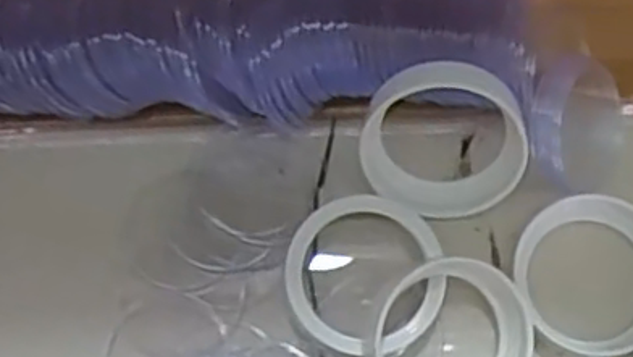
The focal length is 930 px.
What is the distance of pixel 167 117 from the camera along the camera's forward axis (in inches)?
13.52

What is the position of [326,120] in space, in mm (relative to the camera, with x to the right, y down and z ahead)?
(4, -21, 338)

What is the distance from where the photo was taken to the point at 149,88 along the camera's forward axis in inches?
12.37

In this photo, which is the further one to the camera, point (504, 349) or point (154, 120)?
point (154, 120)

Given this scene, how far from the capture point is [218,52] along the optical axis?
30.0cm

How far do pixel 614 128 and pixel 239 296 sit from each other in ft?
0.480

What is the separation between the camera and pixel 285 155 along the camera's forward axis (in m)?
0.338

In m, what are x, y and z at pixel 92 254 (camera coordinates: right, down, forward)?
(-0.077, 0.026, 0.324)

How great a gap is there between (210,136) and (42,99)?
0.060 m

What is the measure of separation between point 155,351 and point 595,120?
0.572ft

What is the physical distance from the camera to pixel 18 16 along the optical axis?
1.022 ft

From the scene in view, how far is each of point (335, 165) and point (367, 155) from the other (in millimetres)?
28

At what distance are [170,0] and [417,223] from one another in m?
0.108

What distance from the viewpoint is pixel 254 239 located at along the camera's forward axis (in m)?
0.324

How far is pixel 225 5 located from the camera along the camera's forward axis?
301 mm

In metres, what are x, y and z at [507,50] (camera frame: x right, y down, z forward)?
(0.061, -0.040, 0.297)

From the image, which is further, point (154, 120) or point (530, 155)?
point (154, 120)

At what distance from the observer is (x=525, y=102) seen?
0.299m

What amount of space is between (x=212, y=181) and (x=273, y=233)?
2.9 centimetres

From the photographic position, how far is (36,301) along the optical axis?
320 millimetres
